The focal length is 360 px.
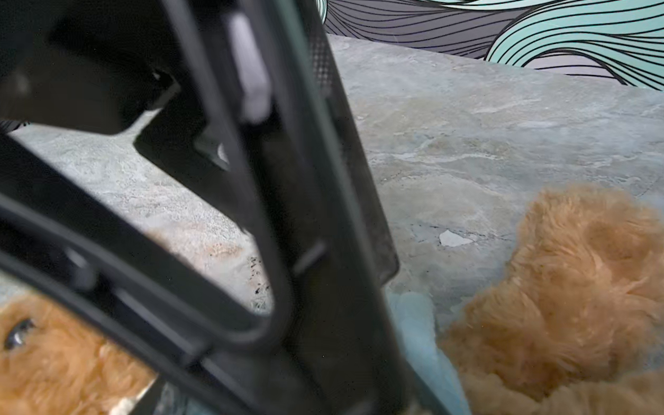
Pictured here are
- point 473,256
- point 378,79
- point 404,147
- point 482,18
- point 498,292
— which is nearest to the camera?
point 498,292

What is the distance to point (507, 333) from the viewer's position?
156 mm

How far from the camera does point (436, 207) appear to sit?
0.296 meters

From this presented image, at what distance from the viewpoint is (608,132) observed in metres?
0.359

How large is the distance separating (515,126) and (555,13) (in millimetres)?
203

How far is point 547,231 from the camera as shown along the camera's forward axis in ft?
0.586

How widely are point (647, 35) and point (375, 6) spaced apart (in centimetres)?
36.4

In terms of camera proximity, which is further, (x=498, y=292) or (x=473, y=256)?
(x=473, y=256)

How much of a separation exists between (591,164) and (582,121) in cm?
7.0

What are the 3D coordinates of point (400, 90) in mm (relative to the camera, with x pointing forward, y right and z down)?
(457, 85, -139)

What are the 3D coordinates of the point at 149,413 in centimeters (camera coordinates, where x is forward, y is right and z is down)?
(7.1, -3.7, 3.9)

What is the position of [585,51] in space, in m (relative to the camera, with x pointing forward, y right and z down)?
(0.468, 0.306, -0.181)

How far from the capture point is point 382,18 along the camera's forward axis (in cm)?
62.3

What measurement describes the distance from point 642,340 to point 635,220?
4.7cm

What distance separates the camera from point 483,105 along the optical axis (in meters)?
0.412

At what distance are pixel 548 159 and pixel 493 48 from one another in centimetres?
26.8

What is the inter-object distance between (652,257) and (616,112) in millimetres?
283

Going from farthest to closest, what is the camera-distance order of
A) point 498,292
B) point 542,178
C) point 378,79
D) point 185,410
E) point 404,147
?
point 378,79 > point 404,147 > point 542,178 > point 498,292 > point 185,410

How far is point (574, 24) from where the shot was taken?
1.519 feet

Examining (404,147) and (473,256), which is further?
(404,147)

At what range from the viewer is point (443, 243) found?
0.884 feet

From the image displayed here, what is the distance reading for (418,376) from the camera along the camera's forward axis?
0.306ft

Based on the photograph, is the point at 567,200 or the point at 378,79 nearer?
the point at 567,200
